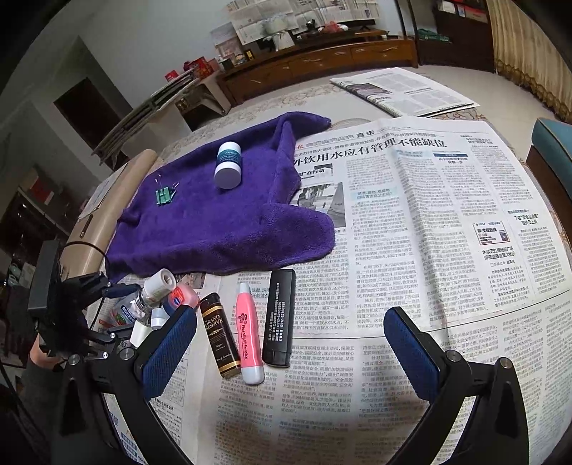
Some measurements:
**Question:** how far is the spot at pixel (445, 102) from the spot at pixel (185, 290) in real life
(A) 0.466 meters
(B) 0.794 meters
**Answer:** A

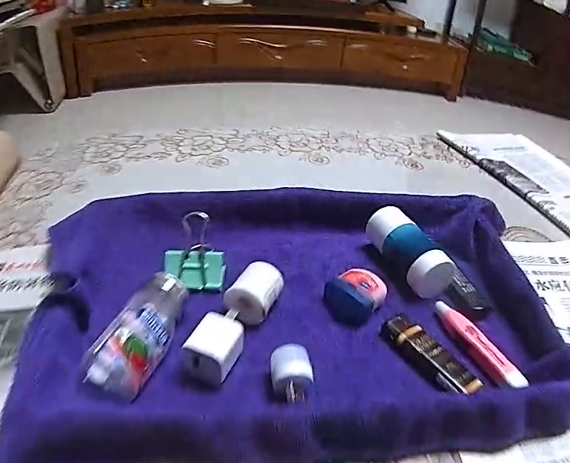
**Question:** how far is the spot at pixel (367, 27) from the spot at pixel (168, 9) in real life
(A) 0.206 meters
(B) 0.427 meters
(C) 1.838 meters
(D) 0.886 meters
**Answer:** D

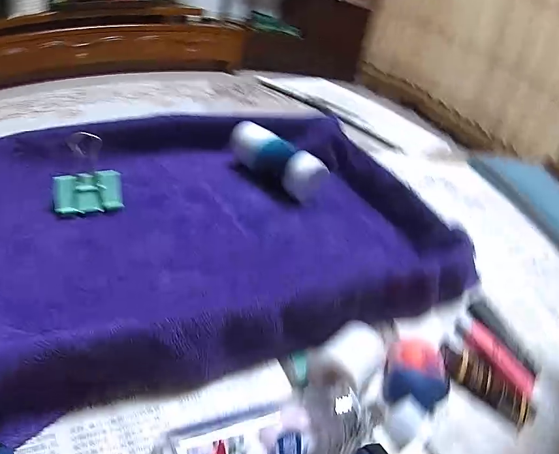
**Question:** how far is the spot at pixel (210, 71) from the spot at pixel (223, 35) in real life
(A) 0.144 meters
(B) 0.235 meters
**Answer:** B

